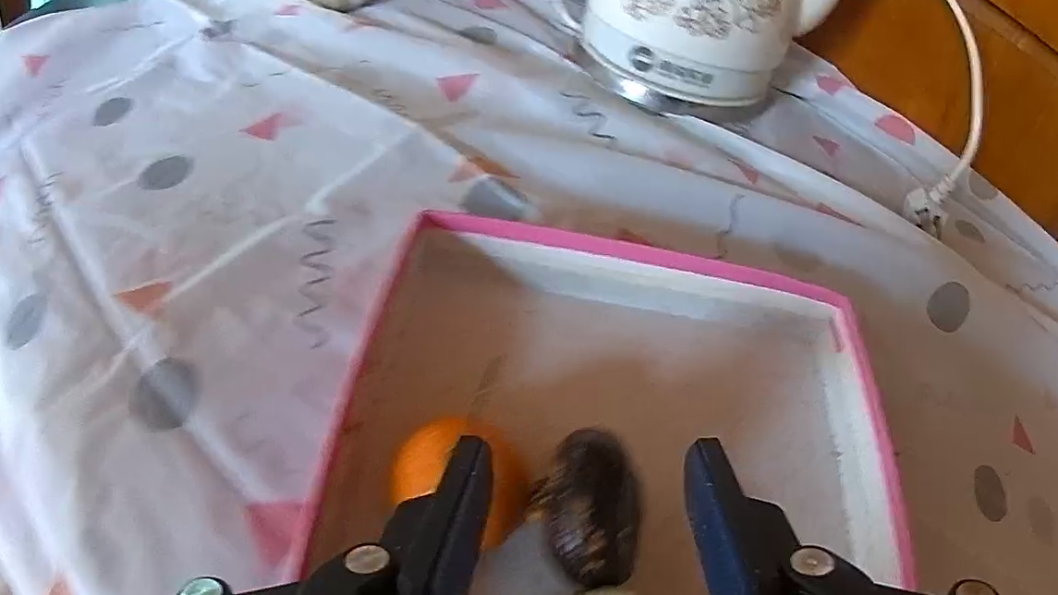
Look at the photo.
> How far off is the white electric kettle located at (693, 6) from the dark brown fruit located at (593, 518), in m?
Estimated: 0.301 meters.
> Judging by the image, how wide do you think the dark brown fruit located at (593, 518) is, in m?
Maybe 0.030 meters.
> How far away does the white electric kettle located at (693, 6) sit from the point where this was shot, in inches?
I'd say 12.3 inches.
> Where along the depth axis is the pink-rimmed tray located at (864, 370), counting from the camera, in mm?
About 212 millimeters from the camera.
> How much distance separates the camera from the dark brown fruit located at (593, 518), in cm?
Maybe 13.8 centimeters.
